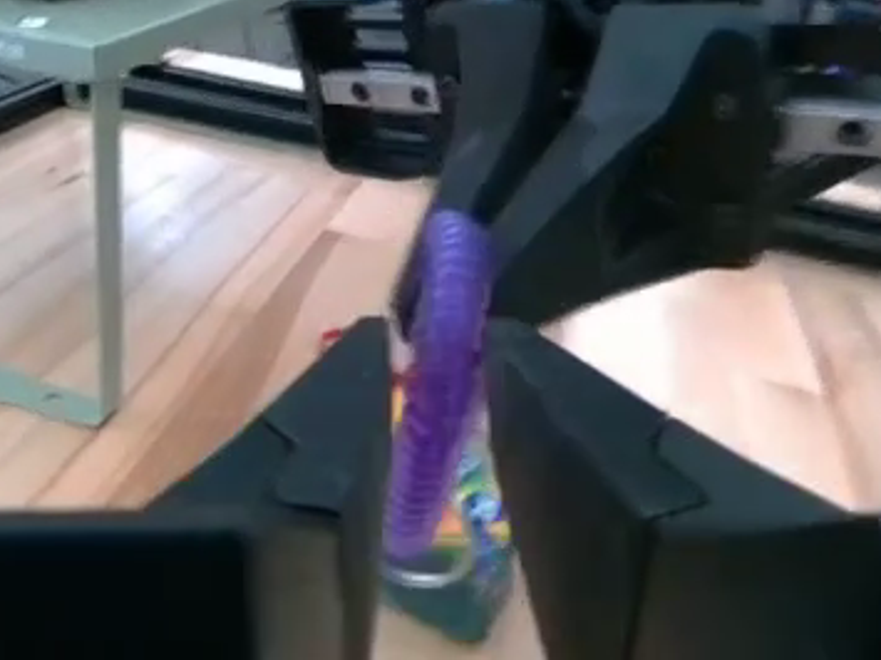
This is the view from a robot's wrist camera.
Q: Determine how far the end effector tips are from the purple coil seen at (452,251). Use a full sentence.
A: The straight-line distance between the gripper tips and the purple coil seen at (452,251) is 2.5 centimeters.
